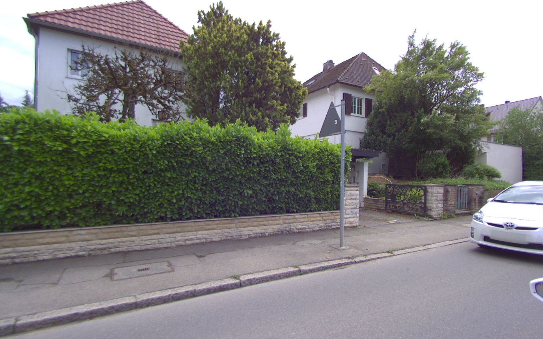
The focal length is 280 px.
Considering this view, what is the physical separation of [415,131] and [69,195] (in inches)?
591

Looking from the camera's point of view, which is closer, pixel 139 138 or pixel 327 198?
pixel 139 138

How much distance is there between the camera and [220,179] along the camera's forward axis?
5.74 m

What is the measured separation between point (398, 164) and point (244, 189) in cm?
1678

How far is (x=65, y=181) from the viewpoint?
442 cm

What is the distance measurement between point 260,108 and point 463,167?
11.1 meters

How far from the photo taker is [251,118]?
9471 millimetres

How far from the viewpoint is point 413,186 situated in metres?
11.3

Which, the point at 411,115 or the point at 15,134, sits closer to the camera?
the point at 15,134

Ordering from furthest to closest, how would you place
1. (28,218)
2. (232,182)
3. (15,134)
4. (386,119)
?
1. (386,119)
2. (232,182)
3. (28,218)
4. (15,134)

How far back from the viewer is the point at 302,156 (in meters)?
6.67

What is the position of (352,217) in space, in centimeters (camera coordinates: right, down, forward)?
(220, 123, 777)

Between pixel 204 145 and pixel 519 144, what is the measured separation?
1119 inches

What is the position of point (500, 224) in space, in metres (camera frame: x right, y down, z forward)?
(4.57, 1.02, 5.61)

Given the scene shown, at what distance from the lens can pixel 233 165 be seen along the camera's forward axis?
5742 millimetres

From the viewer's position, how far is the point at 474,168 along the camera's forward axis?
13501mm

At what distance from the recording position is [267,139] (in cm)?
612

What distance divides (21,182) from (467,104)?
16987 millimetres

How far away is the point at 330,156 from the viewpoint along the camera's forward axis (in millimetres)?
7028

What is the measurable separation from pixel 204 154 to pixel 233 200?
118 cm

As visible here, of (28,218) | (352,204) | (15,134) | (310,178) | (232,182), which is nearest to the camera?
(15,134)

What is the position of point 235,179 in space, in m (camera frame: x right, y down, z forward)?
(-0.80, 0.16, 5.89)

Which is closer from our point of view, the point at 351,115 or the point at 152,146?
the point at 152,146
